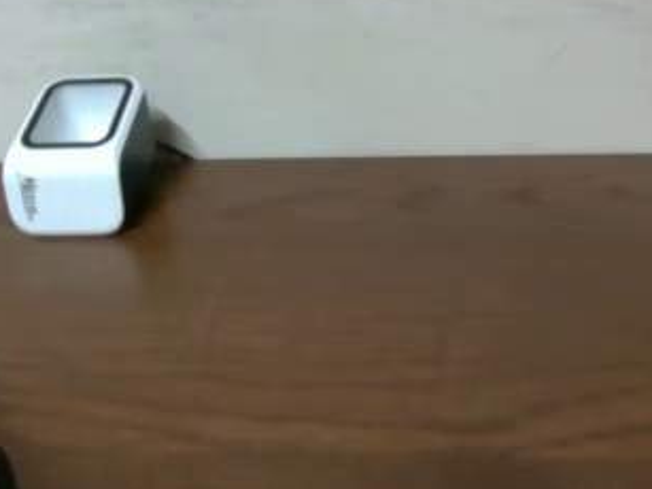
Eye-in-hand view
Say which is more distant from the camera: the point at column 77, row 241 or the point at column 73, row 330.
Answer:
The point at column 77, row 241
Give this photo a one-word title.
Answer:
Tabletop
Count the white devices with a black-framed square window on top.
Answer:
There is one such device.
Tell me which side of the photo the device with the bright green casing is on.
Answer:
The device's casing is white and dark rather than bright green, and it is on the left side.
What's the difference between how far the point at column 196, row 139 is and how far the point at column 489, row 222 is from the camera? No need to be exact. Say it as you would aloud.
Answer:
Thirteen centimetres
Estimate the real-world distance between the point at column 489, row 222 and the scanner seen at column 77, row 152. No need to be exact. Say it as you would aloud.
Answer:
Thirty centimetres
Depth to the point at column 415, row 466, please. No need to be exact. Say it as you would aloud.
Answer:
Thirty-one centimetres
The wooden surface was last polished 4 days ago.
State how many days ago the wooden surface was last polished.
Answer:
4 days ago
